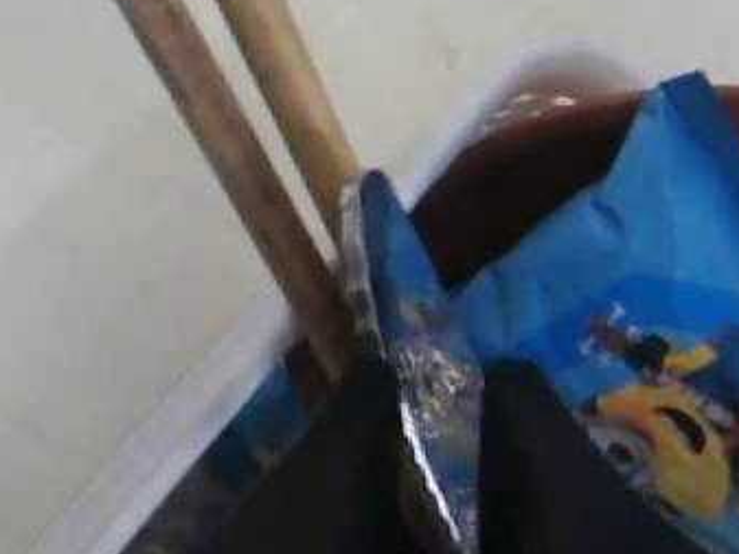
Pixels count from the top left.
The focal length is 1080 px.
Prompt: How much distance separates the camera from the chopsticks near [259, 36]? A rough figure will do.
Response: Depth: 118 mm.

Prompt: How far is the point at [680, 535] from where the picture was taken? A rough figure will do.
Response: It's 83 mm away.

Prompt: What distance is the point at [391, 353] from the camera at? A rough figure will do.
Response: 126 mm from the camera.

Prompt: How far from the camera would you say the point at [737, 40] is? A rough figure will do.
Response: About 284 mm from the camera.

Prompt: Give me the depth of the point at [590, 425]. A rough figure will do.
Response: Around 150 mm.

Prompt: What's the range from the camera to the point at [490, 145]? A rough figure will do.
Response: It's roughly 155 mm from the lens.

